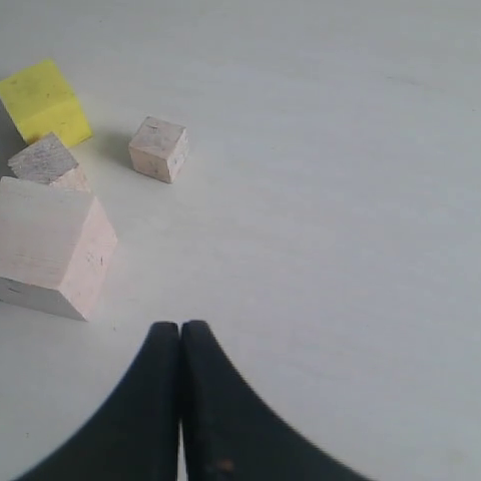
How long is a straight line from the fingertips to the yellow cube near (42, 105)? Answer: 37.7 cm.
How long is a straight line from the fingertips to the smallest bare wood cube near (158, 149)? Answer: 33.0 cm.
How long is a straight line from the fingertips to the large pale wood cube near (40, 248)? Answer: 25.5 cm.
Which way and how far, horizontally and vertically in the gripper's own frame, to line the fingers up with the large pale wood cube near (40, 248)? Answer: Left 9.5 cm and down 6.8 cm.
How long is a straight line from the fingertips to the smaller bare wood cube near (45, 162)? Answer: 32.9 cm.
